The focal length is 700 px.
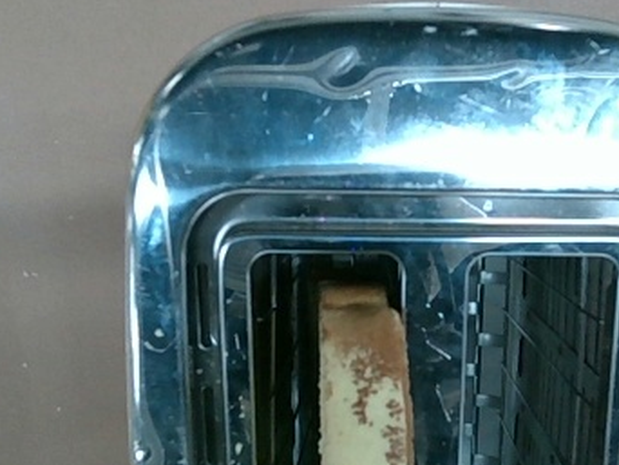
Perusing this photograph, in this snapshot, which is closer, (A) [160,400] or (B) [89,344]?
(A) [160,400]

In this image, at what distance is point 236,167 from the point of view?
165mm

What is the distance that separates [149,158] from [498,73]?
0.08 m

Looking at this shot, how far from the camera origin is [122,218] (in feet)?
1.17

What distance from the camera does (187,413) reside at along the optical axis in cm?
17.4

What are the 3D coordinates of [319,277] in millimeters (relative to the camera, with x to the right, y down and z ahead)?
(3, 12, 187)

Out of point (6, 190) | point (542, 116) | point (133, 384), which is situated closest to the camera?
point (542, 116)

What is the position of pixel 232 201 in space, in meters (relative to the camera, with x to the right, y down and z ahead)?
(-0.017, -0.007, 0.166)

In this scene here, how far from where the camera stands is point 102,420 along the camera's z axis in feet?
1.21

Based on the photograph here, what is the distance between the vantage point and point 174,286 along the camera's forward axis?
6.71 inches

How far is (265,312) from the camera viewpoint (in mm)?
178

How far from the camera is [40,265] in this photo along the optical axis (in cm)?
36.3

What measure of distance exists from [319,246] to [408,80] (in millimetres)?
43

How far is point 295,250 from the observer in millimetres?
169

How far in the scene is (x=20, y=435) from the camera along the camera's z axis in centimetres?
37.4

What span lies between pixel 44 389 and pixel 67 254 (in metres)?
0.07

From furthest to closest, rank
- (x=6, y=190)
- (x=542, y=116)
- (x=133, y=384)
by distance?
(x=6, y=190), (x=133, y=384), (x=542, y=116)

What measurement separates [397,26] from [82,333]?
264 millimetres

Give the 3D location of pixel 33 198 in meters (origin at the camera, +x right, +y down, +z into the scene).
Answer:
(-0.133, -0.016, 0.359)

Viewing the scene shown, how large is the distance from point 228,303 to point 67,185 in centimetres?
21.4

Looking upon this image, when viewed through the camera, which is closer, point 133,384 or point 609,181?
point 609,181

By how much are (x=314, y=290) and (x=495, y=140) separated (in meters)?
0.06

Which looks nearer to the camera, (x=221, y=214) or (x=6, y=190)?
(x=221, y=214)
